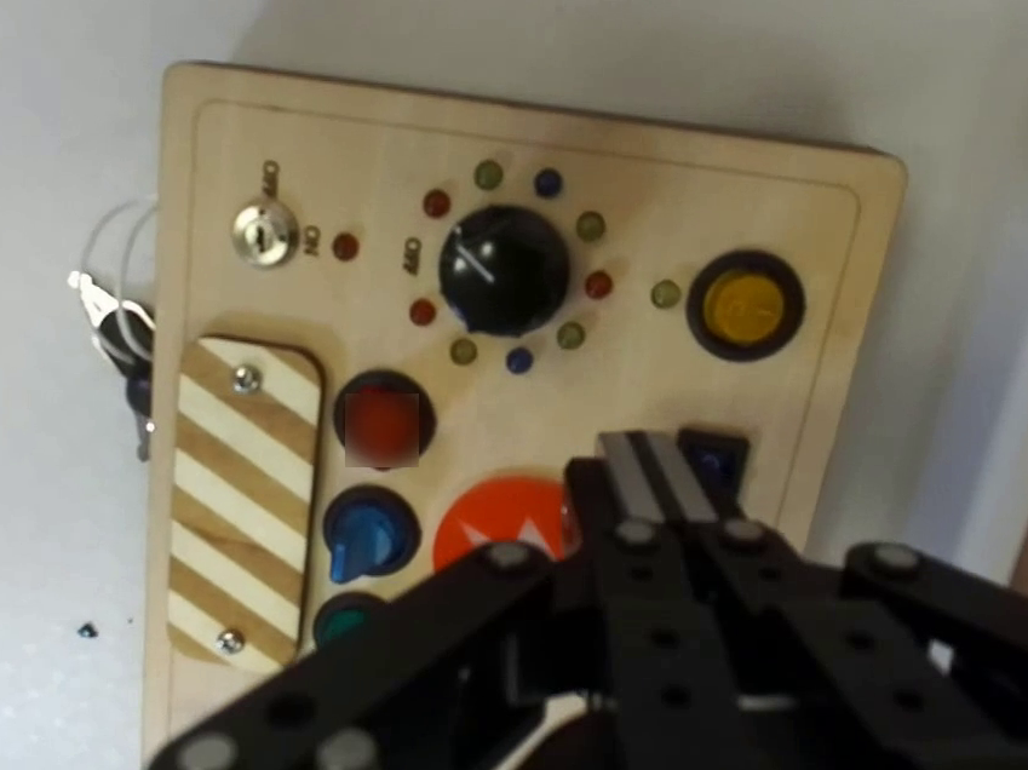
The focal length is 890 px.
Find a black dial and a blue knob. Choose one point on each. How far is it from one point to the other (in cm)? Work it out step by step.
Black dial: at (504, 271), depth ≈ 17.4 cm
Blue knob: at (371, 534), depth ≈ 20.0 cm
Difference across the image ≈ 6.3 cm
Depth difference = 20.0 − 17.4 = 2.6 cm
Straight-line distance = √(difference across the image² + depth difference²) = √(6.3² + 2.6²) = 6.8 cm
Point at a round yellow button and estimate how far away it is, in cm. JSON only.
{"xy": [745, 306], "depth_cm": 17.8}
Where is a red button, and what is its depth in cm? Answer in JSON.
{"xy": [383, 421], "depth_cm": 19.4}
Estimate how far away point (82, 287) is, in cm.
22.7
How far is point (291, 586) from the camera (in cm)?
20.8
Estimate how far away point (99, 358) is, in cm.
23.3
